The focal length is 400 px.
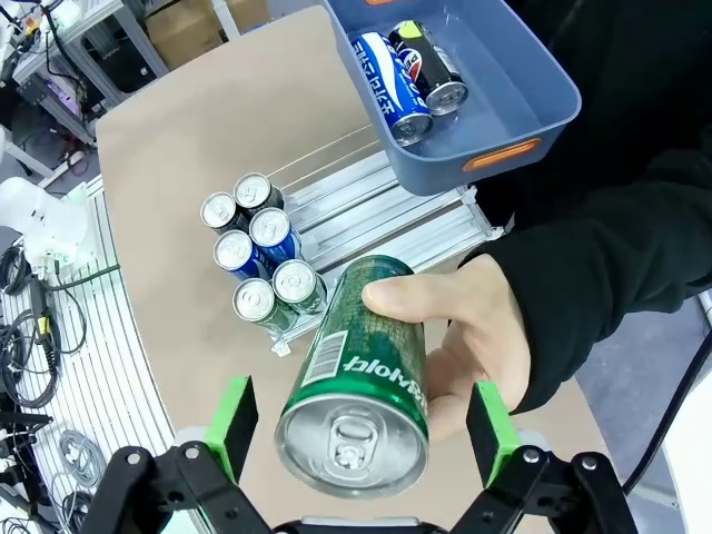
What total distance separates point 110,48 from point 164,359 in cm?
205.4

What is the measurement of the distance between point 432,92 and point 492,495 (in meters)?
0.373

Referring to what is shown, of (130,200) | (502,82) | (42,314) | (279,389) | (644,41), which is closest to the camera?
(644,41)

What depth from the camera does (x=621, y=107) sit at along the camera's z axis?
34.2 cm

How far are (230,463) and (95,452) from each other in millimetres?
858

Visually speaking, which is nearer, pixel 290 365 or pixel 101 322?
pixel 290 365

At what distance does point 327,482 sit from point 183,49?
2.067m

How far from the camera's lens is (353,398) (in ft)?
0.463

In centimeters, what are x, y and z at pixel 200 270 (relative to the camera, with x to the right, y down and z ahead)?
(-25.5, -1.2, 63.1)

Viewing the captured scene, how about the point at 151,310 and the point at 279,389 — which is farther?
the point at 151,310

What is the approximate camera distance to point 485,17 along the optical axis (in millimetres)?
384

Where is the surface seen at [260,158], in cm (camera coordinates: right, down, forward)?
(-16.5, -21.2, 67.2)

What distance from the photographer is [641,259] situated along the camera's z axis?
0.776 feet

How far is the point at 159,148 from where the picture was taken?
0.704 metres

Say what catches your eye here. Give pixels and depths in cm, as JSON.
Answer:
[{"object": "green drink can", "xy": [354, 373], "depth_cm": 15.0}, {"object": "dispenser", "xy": [384, 213], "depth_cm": 61.9}]

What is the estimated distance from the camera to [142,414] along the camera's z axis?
71.2 cm

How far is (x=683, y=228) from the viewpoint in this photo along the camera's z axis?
0.817ft

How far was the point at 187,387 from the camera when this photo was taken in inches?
23.06
